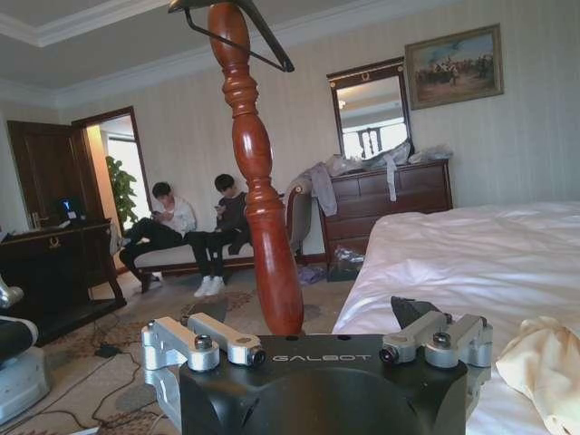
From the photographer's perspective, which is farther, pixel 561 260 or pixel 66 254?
pixel 66 254

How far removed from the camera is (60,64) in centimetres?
379.6

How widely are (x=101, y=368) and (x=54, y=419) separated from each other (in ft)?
1.452

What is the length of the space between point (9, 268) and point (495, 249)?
2.903 m

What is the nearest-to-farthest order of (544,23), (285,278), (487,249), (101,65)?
1. (285,278)
2. (487,249)
3. (544,23)
4. (101,65)

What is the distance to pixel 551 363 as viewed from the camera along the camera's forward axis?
338 millimetres

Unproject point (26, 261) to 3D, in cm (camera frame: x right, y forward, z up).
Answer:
(-191.2, 255.4, -27.9)

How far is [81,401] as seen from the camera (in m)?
1.698

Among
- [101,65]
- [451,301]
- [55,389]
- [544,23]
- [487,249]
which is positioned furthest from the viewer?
[101,65]

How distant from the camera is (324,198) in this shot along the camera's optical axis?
3.267 metres

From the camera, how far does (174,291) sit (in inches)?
141.43

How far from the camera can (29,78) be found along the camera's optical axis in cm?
406.1

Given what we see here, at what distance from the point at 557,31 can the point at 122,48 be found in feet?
13.409

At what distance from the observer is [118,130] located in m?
4.529

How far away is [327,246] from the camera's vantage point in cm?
338.4

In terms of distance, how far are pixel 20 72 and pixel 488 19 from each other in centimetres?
478.7

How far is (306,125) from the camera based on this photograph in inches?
148.21

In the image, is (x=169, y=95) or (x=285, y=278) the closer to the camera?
(x=285, y=278)

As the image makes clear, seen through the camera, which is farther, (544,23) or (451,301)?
(544,23)

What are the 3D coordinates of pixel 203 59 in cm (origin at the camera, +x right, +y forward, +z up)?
(-98.6, 397.4, 182.9)

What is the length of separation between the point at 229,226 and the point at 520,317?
3340 mm

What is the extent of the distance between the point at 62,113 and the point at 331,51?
353.7cm

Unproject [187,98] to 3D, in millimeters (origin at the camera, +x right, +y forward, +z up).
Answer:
(-1202, 4092, 1432)
